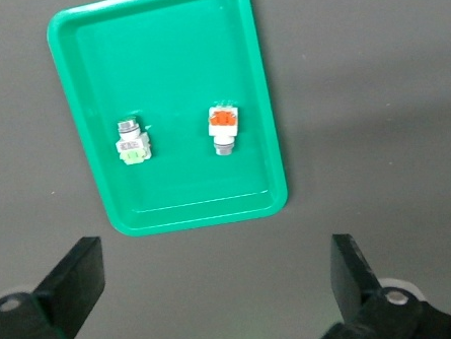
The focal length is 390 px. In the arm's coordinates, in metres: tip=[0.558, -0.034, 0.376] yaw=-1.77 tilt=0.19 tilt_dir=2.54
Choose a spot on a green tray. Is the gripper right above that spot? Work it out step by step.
Green tray: at (180, 39)
Spot straight below the gripper: (254, 90)
Offset right in the image ≈ -0.098 m
Offset up in the image ≈ 0.065 m
Image right, in the arm's axes = (cos(yaw), sin(yaw)) = (cos(-1.77), sin(-1.77)) = (-0.198, -0.980)
Image up, in the arm's axes = (-sin(yaw), cos(yaw)) = (0.980, -0.198)
Move = offset right × image right + offset up × image up = -0.098 × (-0.198, -0.980) + 0.065 × (0.980, -0.198) = (0.083, 0.083) m
Goal = tip + move = (0.558, -0.034) + (0.083, 0.083) = (0.641, 0.049) m
Distance to move = √(0.083² + 0.083²) = 0.117 m
Lined up (within 0.02 m)? 0.117 ≥ 0.02, so no
